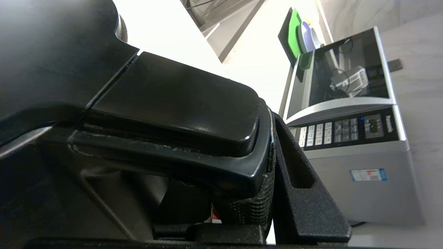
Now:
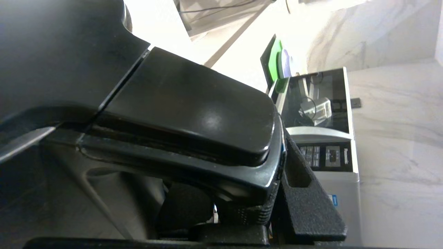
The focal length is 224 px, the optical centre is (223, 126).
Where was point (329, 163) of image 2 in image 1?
[370, 134]
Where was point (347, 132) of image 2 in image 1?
[387, 97]
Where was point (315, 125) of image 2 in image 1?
[350, 97]
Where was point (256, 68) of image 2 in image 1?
[275, 48]
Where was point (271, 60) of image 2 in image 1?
[290, 36]
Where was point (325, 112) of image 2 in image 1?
[360, 81]
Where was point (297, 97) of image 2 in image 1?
[326, 70]
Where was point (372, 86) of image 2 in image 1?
[413, 42]
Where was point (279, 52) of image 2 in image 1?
[298, 26]
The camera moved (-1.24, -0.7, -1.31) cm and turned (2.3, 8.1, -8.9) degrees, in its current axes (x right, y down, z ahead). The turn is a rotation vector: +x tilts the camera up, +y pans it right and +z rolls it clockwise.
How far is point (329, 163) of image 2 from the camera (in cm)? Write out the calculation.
Match in image 1: (370, 134)
Lens distortion: small
Corrected for the turn = (370, 134) rotated by (-2.3, -8.1, 8.9) degrees = (325, 161)
Shift in x = 325 - 329 = -4 px, too small to triangulate
Depth by eye ≈ 51.0 cm
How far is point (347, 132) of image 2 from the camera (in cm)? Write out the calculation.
Match in image 1: (387, 97)
Lens distortion: small
Corrected for the turn = (387, 97) rotated by (-2.3, -8.1, 8.9) degrees = (344, 129)
Shift in x = 344 - 347 = -3 px, too small to triangulate
Depth by eye ≈ 55.3 cm
